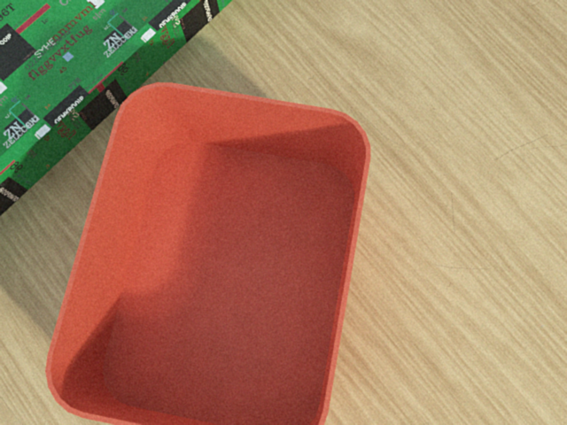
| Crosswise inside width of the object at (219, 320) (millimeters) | 118 |
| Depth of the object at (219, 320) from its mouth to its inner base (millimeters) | 70 |
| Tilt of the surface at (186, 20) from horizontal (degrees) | 90 |
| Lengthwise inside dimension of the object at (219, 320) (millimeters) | 152 |
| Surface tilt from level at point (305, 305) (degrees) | 0 |
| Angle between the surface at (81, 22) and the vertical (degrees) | 90 |
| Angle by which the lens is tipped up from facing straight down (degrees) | 16 |
